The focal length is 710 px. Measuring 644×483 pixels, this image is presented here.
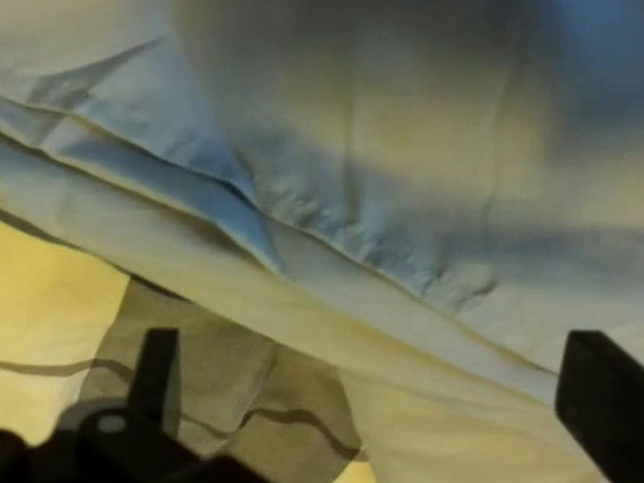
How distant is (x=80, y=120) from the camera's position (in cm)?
20.2

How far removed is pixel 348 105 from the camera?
0.21 meters

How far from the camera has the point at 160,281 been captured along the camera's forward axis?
0.22 meters

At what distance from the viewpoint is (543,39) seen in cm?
19.8

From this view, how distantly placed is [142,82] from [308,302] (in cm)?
8.4

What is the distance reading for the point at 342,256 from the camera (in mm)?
222

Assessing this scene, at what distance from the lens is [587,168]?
221mm

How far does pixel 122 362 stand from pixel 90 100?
0.14 metres

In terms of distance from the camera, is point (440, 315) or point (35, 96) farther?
point (440, 315)

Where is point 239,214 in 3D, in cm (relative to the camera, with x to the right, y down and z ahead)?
(-2.5, -0.8, 21.1)

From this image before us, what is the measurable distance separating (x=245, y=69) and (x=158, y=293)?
103 millimetres

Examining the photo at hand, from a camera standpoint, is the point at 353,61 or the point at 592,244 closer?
the point at 353,61

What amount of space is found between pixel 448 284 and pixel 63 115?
0.13 meters

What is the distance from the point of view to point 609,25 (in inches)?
7.72

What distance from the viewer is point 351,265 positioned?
0.731 ft

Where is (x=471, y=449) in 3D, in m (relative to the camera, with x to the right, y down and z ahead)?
(0.059, 0.083, 0.287)

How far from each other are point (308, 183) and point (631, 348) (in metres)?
0.12

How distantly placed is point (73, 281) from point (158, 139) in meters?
0.09

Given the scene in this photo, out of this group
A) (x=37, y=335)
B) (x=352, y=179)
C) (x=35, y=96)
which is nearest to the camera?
(x=35, y=96)

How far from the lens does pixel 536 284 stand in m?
0.23

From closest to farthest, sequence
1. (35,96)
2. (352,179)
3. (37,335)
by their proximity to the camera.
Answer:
(35,96)
(352,179)
(37,335)

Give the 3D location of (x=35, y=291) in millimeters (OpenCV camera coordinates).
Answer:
(-114, 20, 269)
